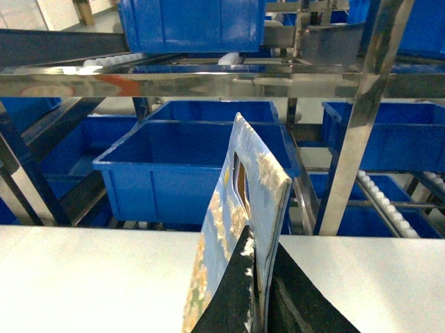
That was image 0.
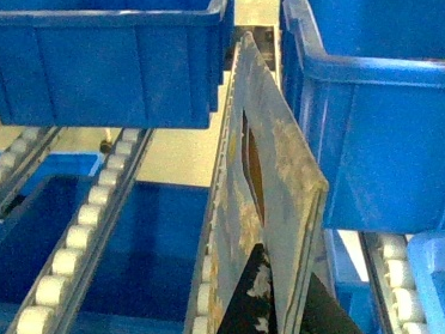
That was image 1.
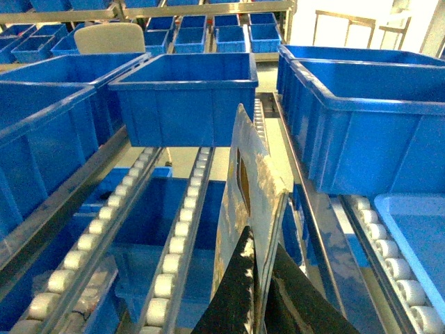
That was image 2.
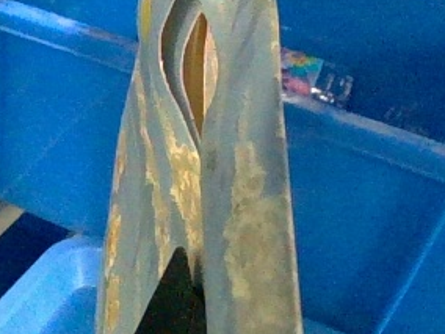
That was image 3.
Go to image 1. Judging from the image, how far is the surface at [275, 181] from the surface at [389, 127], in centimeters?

31.7 cm

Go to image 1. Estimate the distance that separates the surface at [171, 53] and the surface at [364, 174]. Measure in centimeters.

31.4 cm

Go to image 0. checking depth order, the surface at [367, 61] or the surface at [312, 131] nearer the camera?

the surface at [367, 61]

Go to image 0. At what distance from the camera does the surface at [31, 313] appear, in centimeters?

48.9 cm

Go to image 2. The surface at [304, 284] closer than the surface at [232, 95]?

yes

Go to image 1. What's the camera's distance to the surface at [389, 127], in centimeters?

38.4 cm

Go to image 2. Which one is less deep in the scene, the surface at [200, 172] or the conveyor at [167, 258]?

the conveyor at [167, 258]

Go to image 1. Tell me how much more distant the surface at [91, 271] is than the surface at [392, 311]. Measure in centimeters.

7.9 cm

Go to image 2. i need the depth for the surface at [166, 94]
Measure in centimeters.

65.1 cm

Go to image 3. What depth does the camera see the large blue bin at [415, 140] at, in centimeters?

35.3 cm

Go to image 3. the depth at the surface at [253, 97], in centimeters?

7.6 cm

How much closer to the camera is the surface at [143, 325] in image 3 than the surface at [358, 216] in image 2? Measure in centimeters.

41.1 cm

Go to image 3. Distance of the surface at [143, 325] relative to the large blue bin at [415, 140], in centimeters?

30.1 cm

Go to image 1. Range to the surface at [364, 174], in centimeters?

41.1 cm

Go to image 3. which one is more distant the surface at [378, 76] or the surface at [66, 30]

the surface at [378, 76]

